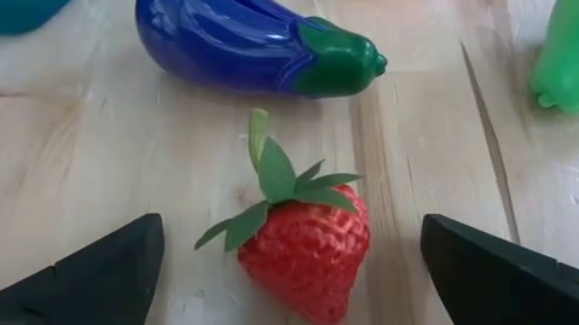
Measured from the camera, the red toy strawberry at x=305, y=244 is 0.085 m away.
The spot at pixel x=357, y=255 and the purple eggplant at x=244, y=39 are 0.065 m apart.
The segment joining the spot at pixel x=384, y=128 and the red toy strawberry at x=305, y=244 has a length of 0.059 m.
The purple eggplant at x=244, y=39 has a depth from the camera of 0.109 m.
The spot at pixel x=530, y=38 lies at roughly 0.150 m from the camera.
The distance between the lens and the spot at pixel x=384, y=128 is 0.129 m.
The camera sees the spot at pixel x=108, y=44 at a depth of 0.136 m.
